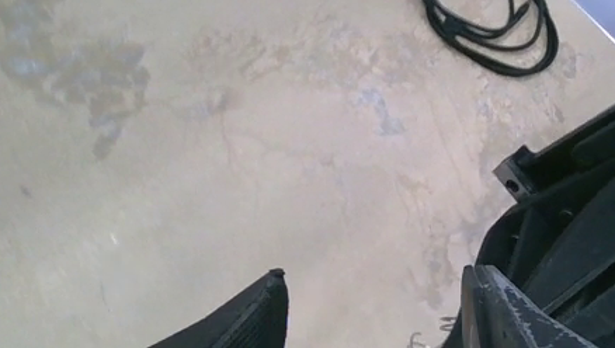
(1) What's the camera's distance to the spot at pixel (x=583, y=279)? Report lengths in cm. Round it. Leave out the unit.
Solution: 18
(2) Determine the distance from the spot at pixel (x=604, y=249) to the spot at pixel (x=70, y=139). Report lengths in cm. Round it. Leave out the unit.
Solution: 42
(3) Estimate how far the spot at pixel (x=583, y=279) lies from the spot at pixel (x=156, y=149) in the physical scene. Report lengths in cm. Round it. Leave out the unit.
Solution: 39
(4) Quick sanity check: the spot at pixel (x=70, y=139) more than 110 centimetres out from the camera? Yes or no?
Solution: no
(5) Along the viewing direction, how far away is the spot at pixel (x=156, y=149)? Report lengths in cm. Round it. Leave out the unit.
Solution: 51
(6) Is the spot at pixel (x=37, y=322) nearer to the camera than the spot at pixel (x=604, y=249), or the other way round?
Solution: spot at pixel (x=604, y=249)
